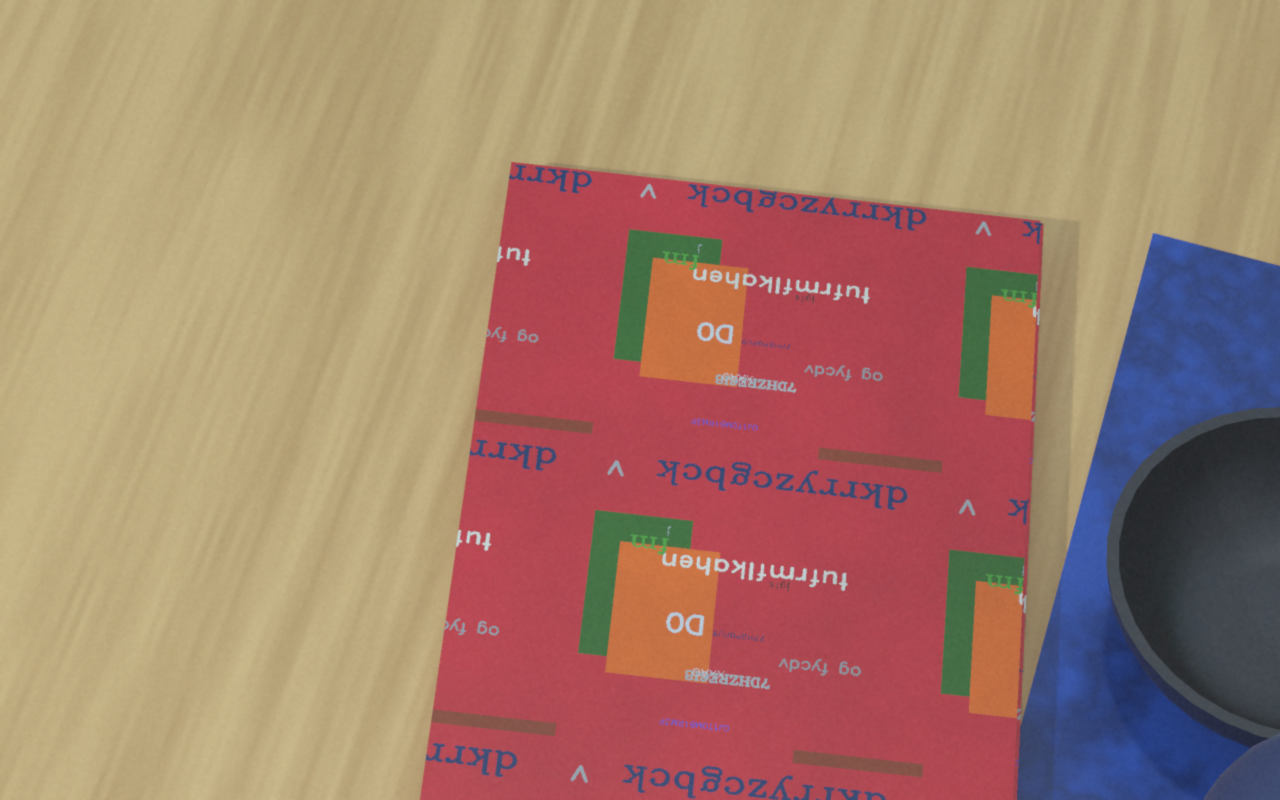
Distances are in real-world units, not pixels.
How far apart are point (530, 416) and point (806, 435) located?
2.74 inches

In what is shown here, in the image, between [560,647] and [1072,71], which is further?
[1072,71]

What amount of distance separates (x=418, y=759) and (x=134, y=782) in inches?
2.66

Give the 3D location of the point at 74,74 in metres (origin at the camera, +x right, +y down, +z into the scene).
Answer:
(-0.151, -0.087, 1.096)

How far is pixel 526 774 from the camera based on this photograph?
97.0 cm

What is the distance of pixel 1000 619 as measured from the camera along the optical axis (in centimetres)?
100.3

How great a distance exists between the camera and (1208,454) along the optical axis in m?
1.02

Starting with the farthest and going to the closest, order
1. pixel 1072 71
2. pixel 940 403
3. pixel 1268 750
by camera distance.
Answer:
1. pixel 1072 71
2. pixel 940 403
3. pixel 1268 750

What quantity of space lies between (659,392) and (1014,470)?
0.300 feet

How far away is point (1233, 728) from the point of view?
0.96 metres

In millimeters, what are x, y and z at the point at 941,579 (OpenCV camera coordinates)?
(74, 44, 1008)

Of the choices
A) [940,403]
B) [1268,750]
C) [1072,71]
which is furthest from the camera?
[1072,71]

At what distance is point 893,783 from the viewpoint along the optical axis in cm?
97.4

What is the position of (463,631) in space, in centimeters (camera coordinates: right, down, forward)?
(-4.3, 5.6, 99.1)

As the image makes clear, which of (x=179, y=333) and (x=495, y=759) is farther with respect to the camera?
(x=179, y=333)

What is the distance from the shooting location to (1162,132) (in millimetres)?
1107

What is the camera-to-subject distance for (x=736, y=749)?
0.98m

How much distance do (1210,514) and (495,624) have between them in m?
0.18

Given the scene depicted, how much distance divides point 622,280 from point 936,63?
12.1 centimetres

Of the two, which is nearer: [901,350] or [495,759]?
[495,759]

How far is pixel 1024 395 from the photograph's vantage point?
1.04 m

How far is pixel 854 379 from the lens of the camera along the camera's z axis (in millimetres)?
1041

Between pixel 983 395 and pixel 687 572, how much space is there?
94 millimetres
